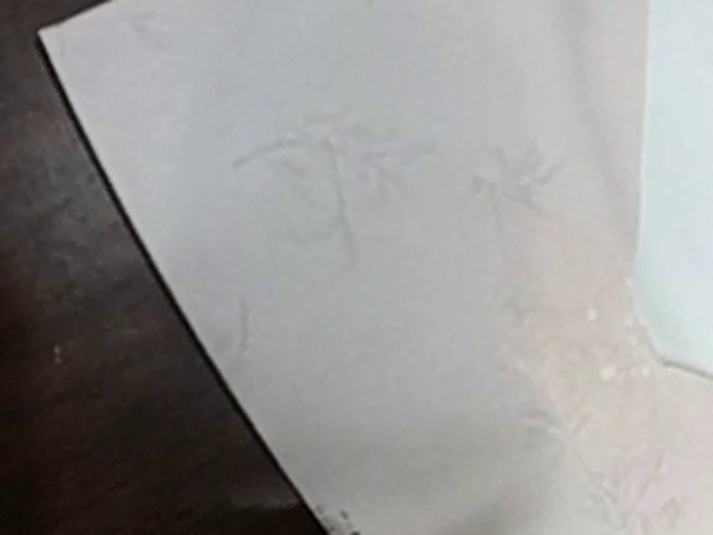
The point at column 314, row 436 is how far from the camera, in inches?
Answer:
3.9in
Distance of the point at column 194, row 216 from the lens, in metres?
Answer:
0.093m
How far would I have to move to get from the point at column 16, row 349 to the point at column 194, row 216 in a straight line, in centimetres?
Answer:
2.8cm
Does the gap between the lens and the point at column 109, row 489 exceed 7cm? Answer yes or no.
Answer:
yes
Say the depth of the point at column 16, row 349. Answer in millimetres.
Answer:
83mm
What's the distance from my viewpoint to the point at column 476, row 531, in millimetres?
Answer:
110mm
